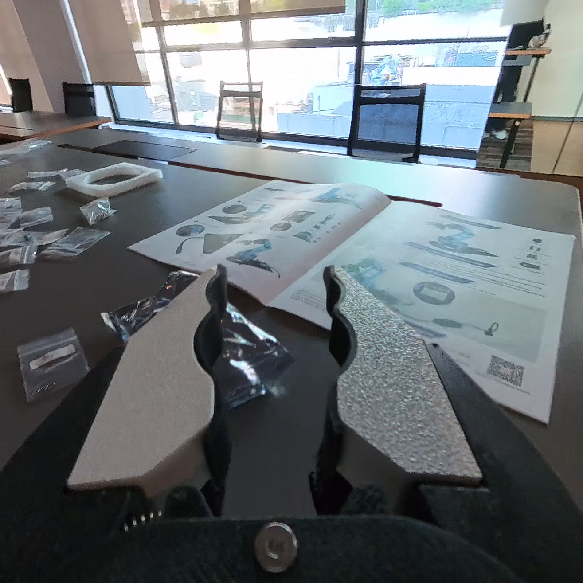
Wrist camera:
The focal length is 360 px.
- How far is point (197,129) from me, looking through this camera? Answer in a sentence.
- Measured from the camera, point (197,129) is 4.54 meters away.
- Estimate the real-world distance between point (197,129) and point (289,15). Answer in a sentence.
- Taking depth into account, point (197,129) and point (289,15) are 1.72 meters apart.
- Taking point (371,475) as the reference, how far behind it is point (360,161) in depth? Answer in a sentence.
- Subtracting the depth of point (371,475) from that of point (360,161) gives 0.62 meters.
- What's the camera-distance offset of point (456,109) beyond point (366,348)? Answer in a sentence.
- The additional distance from the camera to point (456,109), beyond point (366,348), is 3.06 meters.
